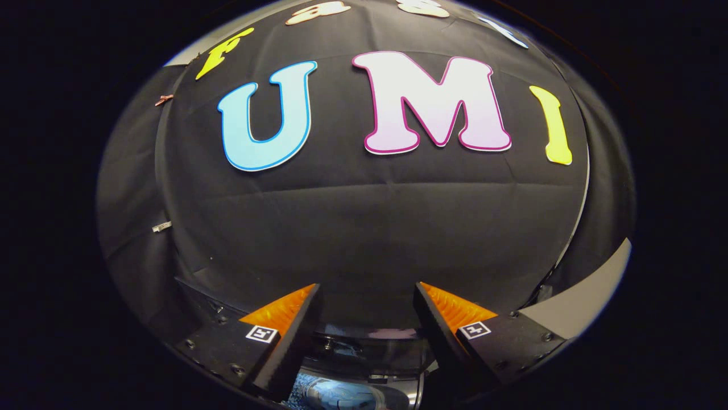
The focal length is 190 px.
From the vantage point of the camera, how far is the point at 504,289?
0.472 metres

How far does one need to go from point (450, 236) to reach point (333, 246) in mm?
298

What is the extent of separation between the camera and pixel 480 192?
386 mm

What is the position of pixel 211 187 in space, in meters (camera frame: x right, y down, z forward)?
(-0.505, -0.094, 0.434)

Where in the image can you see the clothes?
(325, 396)

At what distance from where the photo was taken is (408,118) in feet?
1.127

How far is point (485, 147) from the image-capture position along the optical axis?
0.347 meters

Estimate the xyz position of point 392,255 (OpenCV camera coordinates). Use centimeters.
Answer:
(5.8, 12.6, 45.9)

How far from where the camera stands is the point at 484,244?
429 millimetres

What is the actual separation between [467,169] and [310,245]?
44.2 cm

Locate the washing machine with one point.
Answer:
[364,347]

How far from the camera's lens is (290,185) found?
41.6 centimetres

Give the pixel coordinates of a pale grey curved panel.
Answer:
(586, 290)

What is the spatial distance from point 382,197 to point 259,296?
2.165 ft

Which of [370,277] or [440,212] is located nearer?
[440,212]

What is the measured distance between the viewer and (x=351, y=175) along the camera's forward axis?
1.309 ft

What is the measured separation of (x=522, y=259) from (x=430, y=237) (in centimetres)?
36.7

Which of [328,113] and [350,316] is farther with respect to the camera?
[350,316]

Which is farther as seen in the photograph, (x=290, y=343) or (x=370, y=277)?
(x=370, y=277)

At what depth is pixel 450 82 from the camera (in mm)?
293
